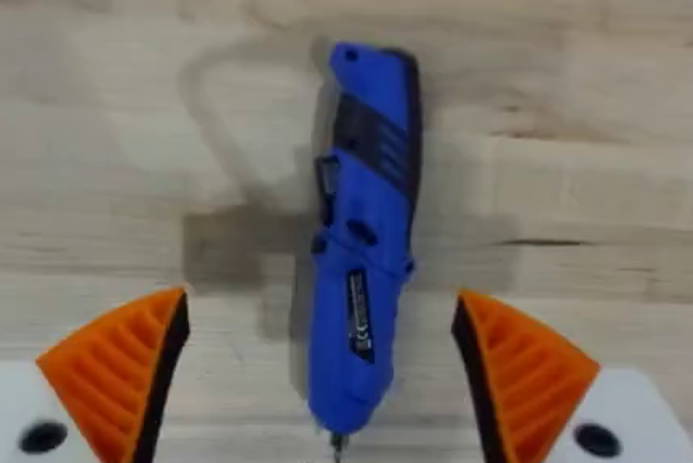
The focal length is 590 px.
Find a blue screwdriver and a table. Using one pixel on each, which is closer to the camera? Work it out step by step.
Blue screwdriver: pixel (357, 263), depth ≈ 29.0 cm
Table: pixel (652, 144), depth ≈ 33.0 cm
Compare the depths: 29.0 < 33.0
Answer: blue screwdriver
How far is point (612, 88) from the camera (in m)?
0.320
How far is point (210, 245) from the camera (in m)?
0.323
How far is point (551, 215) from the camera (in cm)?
33.5
